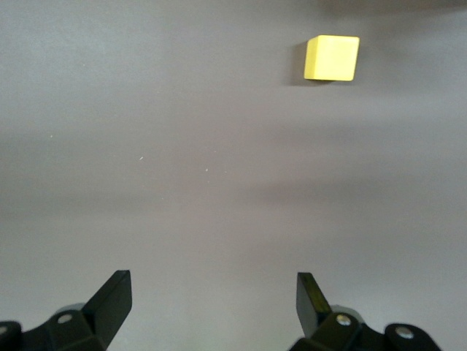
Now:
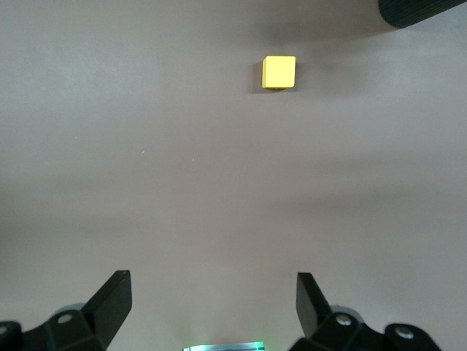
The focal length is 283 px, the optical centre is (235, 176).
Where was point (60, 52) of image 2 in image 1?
[23, 15]
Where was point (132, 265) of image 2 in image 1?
hidden
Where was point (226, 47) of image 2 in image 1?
[259, 19]
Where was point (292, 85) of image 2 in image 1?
[350, 78]
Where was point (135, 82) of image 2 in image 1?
[131, 64]
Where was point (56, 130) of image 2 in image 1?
[24, 125]
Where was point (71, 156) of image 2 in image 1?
[46, 161]
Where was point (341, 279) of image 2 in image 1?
[376, 312]
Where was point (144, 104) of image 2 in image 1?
[144, 95]
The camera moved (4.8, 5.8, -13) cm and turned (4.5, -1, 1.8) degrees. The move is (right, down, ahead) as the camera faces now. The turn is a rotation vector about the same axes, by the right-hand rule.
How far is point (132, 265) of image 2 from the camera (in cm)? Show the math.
In image 1: hidden, so can't triangulate
Estimated depth ≈ 61.8 cm
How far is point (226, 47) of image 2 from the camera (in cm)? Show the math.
In image 1: (259, 19)
Lens distortion: small
Without the rotation = (259, 19) rotated by (-4.5, 1, -1.8) degrees = (259, 46)
Disparity in x = 259 - 226 = 33 px
Pixels from centre = 259 - 235 = 24 px
Depth = (focal length × move right - pixels from centre × move ahead) / disparity = (283 × 4.8 - 24 × (-13)) / 33 = (1358.4 - (-312)) / 33 = 1670.4 / 33 = 50.6 cm
